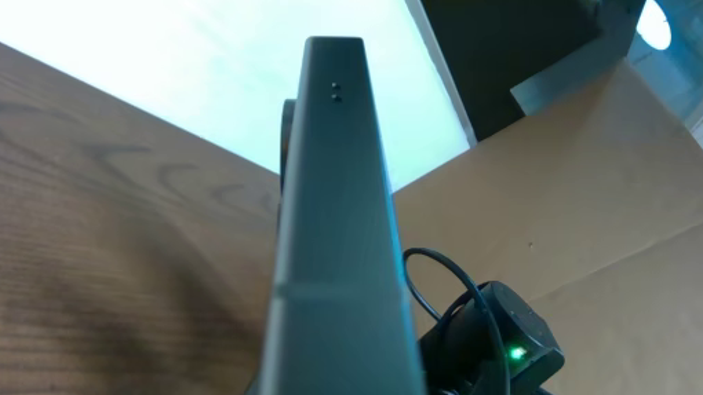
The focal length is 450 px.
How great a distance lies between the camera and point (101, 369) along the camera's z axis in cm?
34.1

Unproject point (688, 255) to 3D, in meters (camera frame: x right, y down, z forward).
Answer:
(0.700, 0.121, 0.945)

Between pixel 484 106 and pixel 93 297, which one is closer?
pixel 93 297

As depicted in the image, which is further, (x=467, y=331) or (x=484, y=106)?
(x=484, y=106)

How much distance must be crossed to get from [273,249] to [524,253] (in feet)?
2.124

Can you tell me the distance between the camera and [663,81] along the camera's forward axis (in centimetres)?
288.0

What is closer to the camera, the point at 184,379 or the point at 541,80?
the point at 184,379

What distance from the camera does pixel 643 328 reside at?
948 mm

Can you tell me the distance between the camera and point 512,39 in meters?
1.005

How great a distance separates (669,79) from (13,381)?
3512mm

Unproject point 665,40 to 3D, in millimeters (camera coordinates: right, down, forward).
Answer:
(1959, -982, 2874)

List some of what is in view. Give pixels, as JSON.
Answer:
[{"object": "phone", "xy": [339, 237]}]

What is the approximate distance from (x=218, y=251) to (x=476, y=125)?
834mm

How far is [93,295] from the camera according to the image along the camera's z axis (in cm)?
37.0

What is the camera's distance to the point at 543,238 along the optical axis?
3.497 feet

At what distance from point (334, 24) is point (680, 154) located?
2.756 feet

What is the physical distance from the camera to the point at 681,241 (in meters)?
0.955

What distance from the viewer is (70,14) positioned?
1.411 feet
